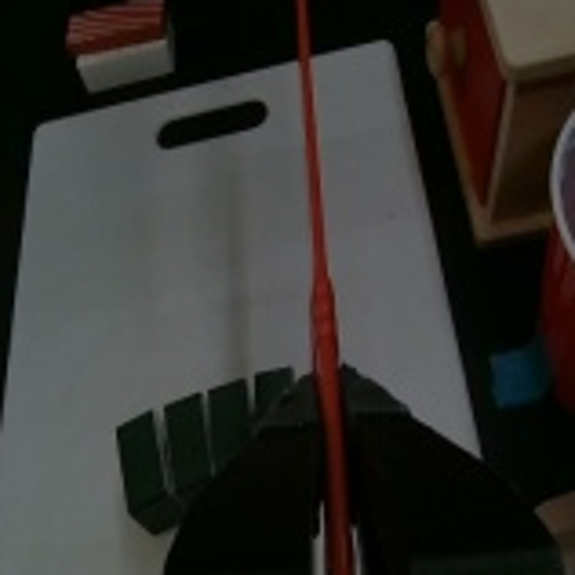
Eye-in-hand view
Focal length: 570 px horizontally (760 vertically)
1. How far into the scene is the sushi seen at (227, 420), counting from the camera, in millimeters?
Looks like 289 mm.
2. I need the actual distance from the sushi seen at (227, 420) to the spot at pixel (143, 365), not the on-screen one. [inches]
~3.6 in
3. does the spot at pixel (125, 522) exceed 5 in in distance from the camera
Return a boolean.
True
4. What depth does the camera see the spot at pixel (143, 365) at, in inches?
14.0 in, roughly.
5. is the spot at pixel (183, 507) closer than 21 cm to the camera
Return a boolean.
False
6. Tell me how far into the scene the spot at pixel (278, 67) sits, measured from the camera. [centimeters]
That's 45.1 cm.
